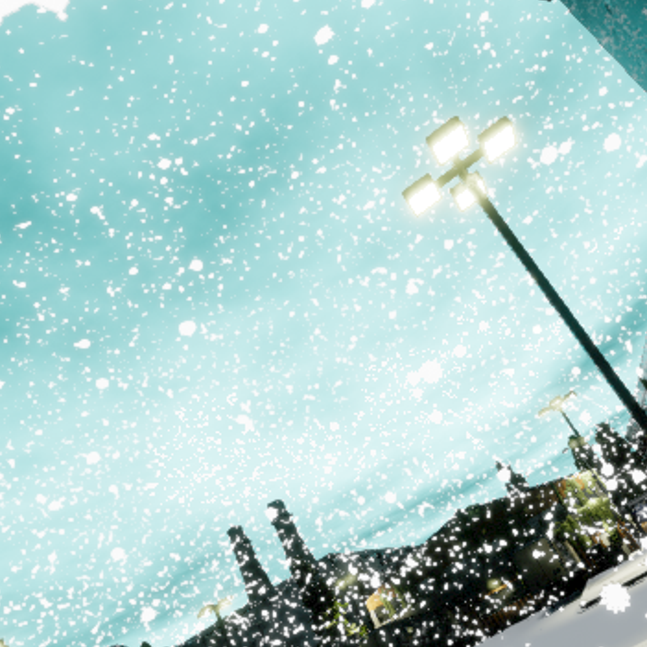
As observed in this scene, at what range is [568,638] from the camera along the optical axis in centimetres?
1959

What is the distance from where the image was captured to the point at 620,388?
30.6 feet

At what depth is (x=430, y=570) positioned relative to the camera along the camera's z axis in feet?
166

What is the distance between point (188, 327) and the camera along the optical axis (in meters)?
4.71

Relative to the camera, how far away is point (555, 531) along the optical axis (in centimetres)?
4686

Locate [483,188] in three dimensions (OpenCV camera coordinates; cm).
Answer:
(351, -276, 1287)

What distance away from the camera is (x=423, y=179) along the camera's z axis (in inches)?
473

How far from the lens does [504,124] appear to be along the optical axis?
11613 millimetres

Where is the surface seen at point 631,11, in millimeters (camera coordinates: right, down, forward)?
(1251, -1223, 2452)

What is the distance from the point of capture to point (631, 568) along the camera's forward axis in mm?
29066

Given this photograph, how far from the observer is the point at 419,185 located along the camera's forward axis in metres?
12.0

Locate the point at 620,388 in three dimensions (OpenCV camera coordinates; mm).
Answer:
(5006, 1111, 9332)
